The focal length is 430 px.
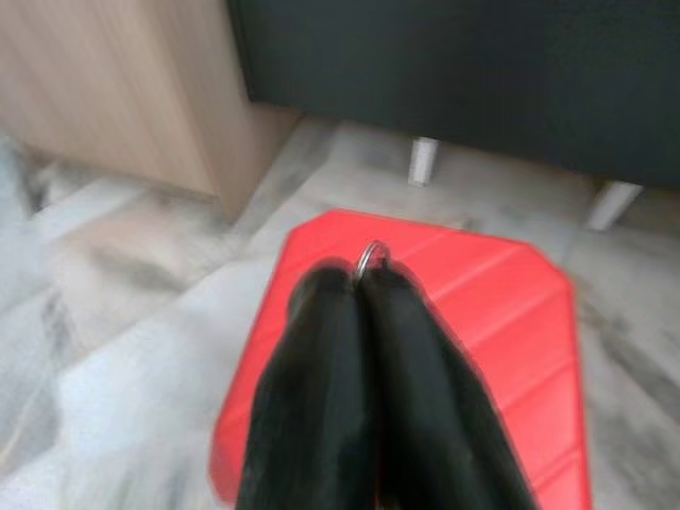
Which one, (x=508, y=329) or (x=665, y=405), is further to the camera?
(x=665, y=405)

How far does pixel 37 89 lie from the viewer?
31.79 inches

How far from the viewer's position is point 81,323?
841mm

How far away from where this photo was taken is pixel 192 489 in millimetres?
675

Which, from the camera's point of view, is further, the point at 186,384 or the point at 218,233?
the point at 218,233

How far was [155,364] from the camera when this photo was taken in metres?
0.791

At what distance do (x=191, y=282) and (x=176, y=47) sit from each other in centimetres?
44.8

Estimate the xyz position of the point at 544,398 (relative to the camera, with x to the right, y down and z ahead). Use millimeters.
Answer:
(151, 107, 313)

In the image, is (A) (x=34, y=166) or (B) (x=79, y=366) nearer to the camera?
(B) (x=79, y=366)

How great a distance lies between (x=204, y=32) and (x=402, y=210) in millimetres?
529

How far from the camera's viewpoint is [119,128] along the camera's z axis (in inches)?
32.08

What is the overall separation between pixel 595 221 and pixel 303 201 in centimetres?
63.9

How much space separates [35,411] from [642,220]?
1.270 metres

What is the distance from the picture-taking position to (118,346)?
2.666 ft

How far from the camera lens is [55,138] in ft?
3.028

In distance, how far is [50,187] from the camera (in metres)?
1.043

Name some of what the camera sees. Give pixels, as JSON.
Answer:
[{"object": "small silver key ring", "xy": [372, 255]}]

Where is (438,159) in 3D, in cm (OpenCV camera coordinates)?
(24.6, -23.1, 106.6)
